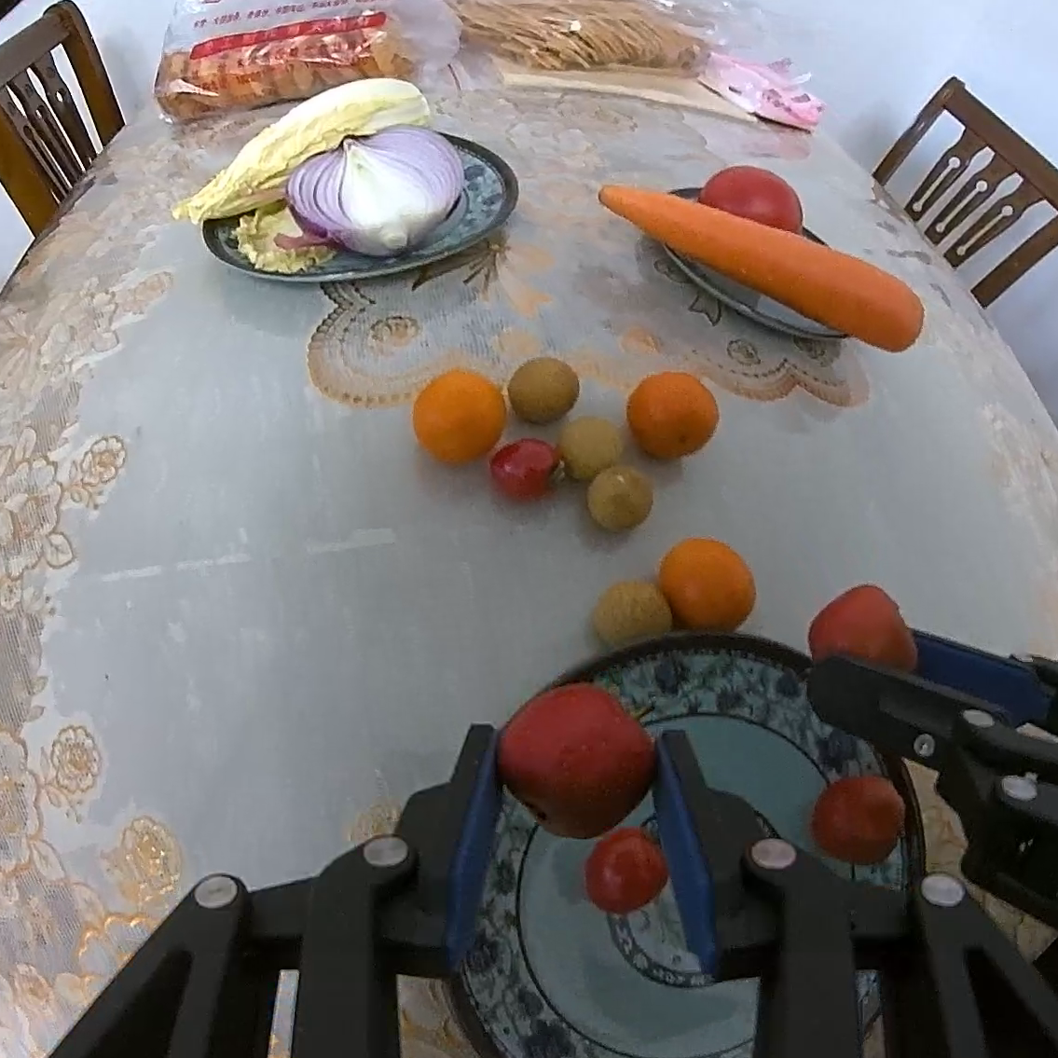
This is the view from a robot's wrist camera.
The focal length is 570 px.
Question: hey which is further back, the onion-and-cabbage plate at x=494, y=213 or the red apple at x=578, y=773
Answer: the onion-and-cabbage plate

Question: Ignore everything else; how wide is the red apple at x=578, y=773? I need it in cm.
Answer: around 3 cm

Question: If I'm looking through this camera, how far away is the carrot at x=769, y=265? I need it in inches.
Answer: around 9 in

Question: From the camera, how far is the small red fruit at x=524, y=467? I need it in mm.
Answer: around 196 mm

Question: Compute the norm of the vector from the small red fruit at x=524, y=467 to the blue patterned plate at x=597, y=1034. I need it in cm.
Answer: around 19 cm

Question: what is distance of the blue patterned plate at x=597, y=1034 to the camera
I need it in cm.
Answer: around 14 cm

